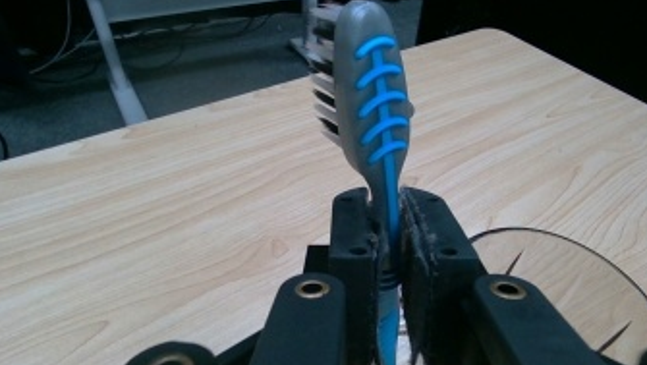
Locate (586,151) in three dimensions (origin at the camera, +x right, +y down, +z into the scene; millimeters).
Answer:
(236, -28, 364)

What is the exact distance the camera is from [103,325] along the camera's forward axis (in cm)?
23.3

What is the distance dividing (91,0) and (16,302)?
1.366 m

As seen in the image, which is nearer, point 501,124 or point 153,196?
point 153,196

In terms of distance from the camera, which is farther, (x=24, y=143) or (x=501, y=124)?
(x=24, y=143)

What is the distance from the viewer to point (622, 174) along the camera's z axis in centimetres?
34.3

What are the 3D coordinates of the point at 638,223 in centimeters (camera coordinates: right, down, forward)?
(23.8, 3.1, 30.2)

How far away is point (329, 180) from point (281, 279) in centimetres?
9.5

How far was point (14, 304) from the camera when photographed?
241mm

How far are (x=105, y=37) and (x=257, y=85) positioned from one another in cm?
52.3

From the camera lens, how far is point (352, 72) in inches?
3.39

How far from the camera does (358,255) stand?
0.081 meters

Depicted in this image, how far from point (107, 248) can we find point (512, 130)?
0.345 metres

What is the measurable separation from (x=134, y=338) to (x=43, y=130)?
4.733ft

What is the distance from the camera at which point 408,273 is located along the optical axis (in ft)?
0.298

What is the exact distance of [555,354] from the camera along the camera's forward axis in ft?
0.180

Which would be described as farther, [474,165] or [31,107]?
[31,107]

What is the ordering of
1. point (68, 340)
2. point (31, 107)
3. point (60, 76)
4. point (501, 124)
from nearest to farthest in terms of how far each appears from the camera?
point (68, 340) < point (501, 124) < point (31, 107) < point (60, 76)

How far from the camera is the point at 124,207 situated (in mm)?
297

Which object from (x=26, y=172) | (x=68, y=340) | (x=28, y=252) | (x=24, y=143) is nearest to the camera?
(x=68, y=340)

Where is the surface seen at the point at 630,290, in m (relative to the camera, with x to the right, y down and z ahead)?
(0.112, 0.039, 0.145)

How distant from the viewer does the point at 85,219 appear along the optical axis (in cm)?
28.8

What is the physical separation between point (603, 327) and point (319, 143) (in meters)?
0.249
